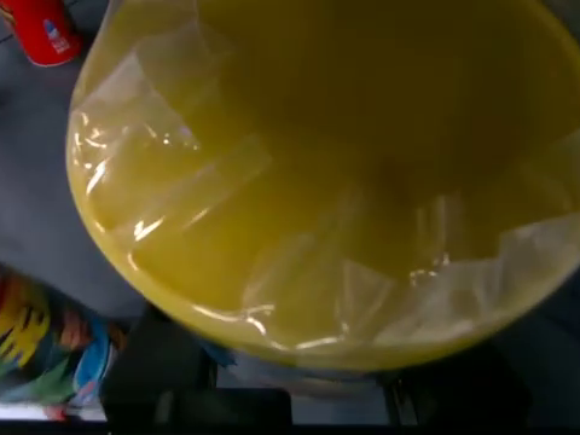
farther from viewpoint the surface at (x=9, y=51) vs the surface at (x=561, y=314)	the surface at (x=9, y=51)
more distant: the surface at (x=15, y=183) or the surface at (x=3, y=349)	the surface at (x=15, y=183)
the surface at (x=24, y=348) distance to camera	0.163 m
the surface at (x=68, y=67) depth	0.430 m
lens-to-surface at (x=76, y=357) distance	0.205 m
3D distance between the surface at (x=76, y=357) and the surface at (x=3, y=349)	0.058 m
